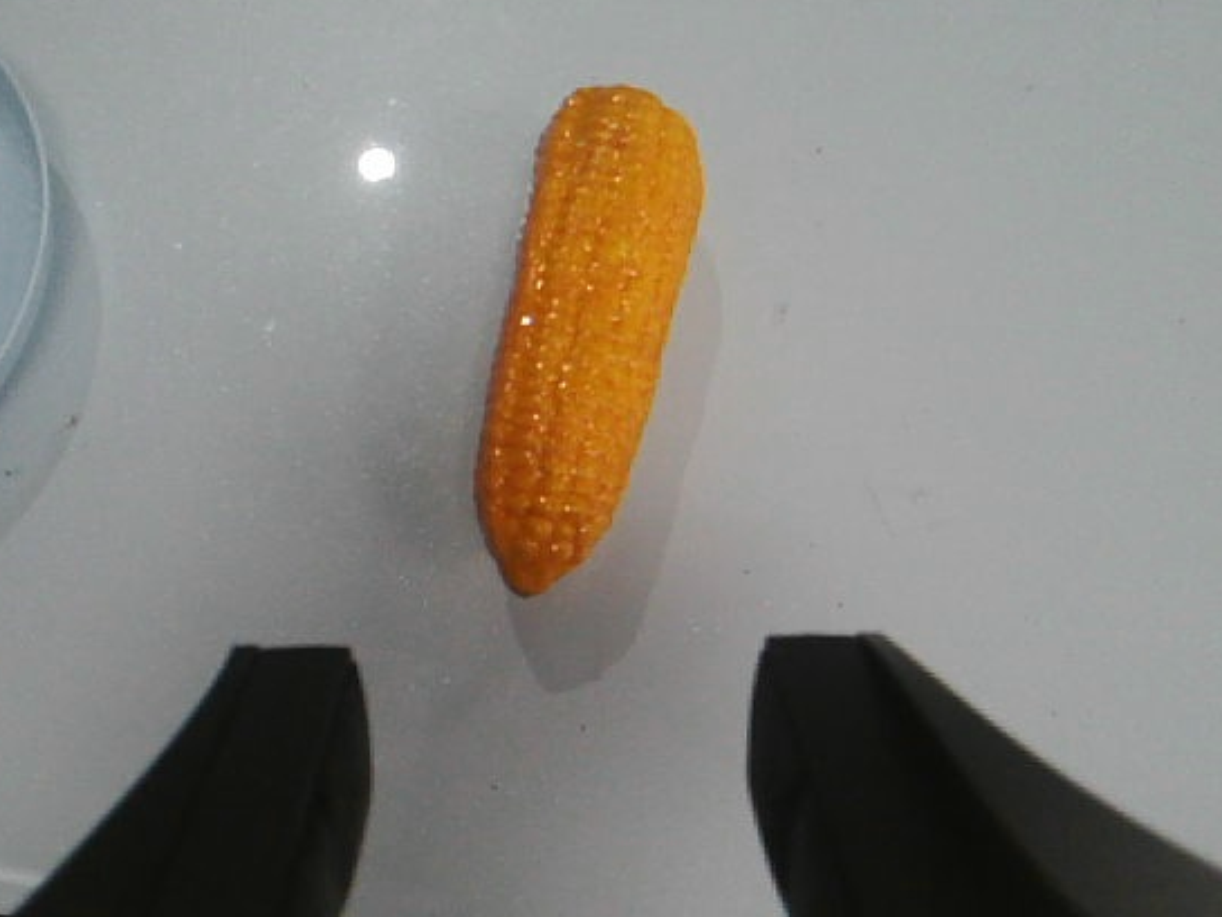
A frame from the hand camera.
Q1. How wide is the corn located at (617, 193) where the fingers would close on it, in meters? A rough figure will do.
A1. 0.04

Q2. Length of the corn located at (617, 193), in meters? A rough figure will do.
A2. 0.13

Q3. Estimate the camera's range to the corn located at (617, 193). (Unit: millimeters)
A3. 276

